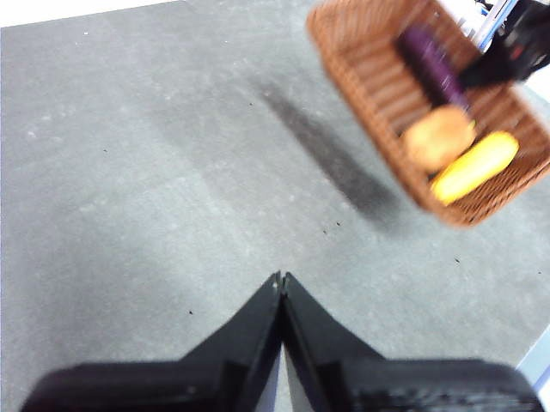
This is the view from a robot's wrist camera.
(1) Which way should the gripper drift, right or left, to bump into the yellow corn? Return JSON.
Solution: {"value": "right"}
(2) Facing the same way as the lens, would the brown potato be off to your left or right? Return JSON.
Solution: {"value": "right"}
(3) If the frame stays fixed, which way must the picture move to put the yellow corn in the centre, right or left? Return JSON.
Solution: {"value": "left"}
